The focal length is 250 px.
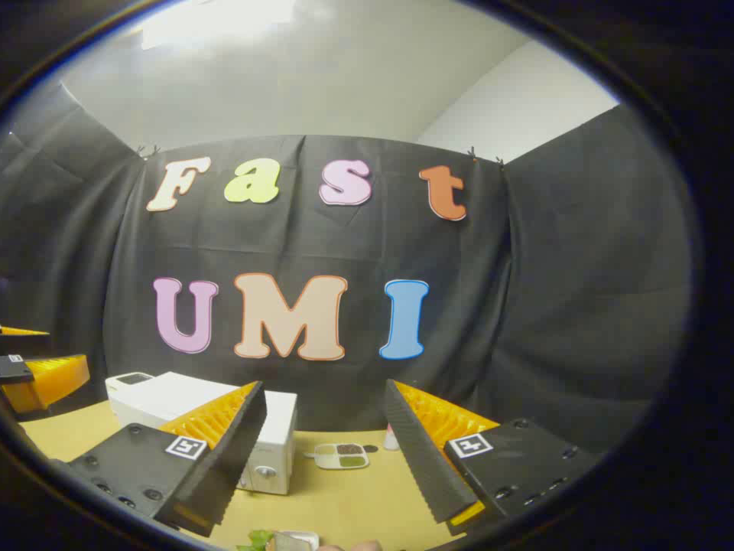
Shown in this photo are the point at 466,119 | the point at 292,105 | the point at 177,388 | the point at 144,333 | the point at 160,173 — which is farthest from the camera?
the point at 292,105

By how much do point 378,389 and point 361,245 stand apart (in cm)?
56.6

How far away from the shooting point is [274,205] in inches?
30.72

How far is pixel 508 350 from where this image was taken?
0.758 m

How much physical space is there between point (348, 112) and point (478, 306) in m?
1.914

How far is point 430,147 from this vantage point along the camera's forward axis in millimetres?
933

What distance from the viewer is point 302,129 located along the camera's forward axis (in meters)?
1.738

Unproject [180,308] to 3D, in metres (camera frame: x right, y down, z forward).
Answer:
(-0.647, 0.130, 0.667)

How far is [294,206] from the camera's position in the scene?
79.0 centimetres

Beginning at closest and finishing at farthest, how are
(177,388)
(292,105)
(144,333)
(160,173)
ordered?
1. (177,388)
2. (144,333)
3. (160,173)
4. (292,105)

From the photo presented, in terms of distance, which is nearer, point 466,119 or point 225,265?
point 225,265

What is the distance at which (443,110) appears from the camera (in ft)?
4.923

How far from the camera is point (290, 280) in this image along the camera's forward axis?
2.444ft

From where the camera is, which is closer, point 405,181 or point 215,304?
point 215,304

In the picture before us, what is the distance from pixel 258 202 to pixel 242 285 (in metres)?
0.341

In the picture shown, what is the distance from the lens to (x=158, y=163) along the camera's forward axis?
69.8cm

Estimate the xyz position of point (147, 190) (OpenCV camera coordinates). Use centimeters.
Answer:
(-93.6, -44.6, 67.4)

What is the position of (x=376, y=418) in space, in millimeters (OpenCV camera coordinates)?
(57, 585, 749)

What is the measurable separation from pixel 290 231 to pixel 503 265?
805mm

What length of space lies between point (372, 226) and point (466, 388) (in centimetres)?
79.2

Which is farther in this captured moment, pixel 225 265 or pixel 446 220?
pixel 446 220

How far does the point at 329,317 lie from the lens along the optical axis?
0.752 m

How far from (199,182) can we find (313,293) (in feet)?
2.301
